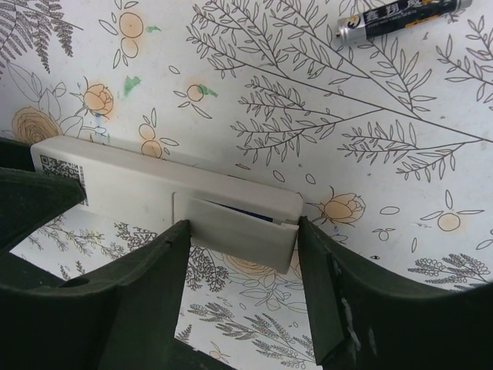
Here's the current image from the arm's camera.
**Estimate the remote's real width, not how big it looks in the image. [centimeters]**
~3.8 centimetres

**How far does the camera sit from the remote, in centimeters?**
~15.1 centimetres

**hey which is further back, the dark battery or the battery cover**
the battery cover

